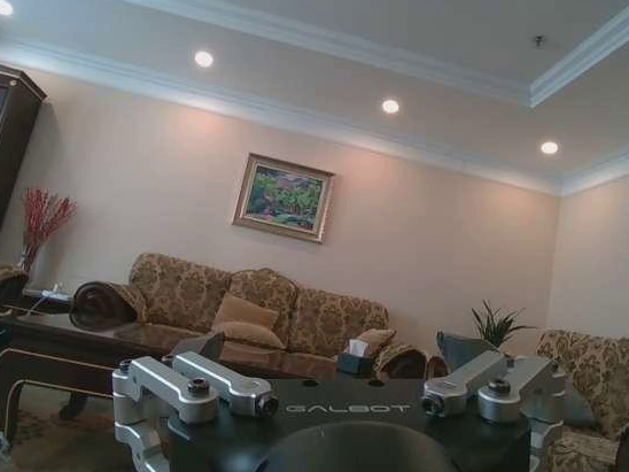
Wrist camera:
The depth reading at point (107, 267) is 11.8 ft.
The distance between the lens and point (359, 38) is 10.1 ft.
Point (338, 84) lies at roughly 11.4 ft from the camera.
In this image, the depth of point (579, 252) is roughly 12.7 ft.
